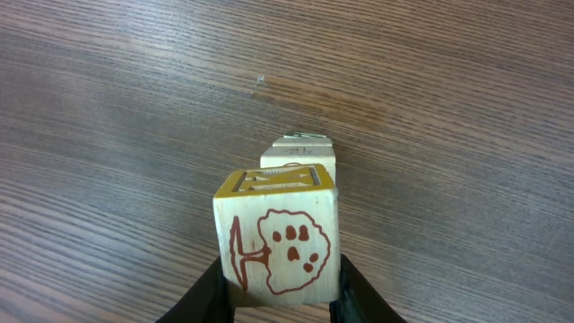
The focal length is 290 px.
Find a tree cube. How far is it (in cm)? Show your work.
Position in the image: (275, 201)
Edges: (219, 239), (337, 232)
Size in the image = √((337 − 219)² + (239 − 232)²) = 118 px
Actual size ≈ 3.0 cm
Distance from the camera = focal length × actual size ÷ size in the image = 290 × 3.0 ÷ 118 = 7.4 cm
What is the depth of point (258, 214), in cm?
7.4
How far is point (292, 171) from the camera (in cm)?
9.3
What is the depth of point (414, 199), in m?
0.20
